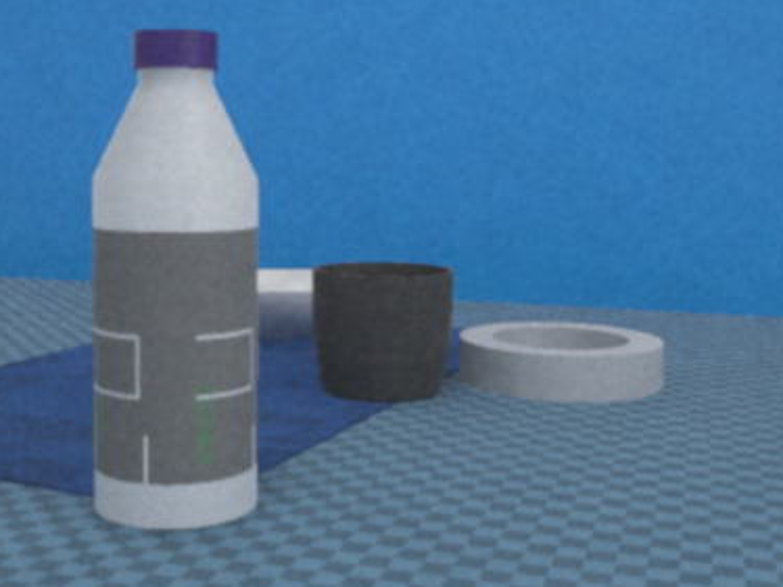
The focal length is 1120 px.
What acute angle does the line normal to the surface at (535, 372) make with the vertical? 90°
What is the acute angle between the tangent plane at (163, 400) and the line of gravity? 0°
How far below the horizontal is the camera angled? 7°
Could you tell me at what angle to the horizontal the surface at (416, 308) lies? 89°
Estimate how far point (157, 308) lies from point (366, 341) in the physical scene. 8 inches
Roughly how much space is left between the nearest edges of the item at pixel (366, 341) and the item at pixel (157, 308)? 6 inches
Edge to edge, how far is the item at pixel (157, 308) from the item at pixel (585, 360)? 8 inches
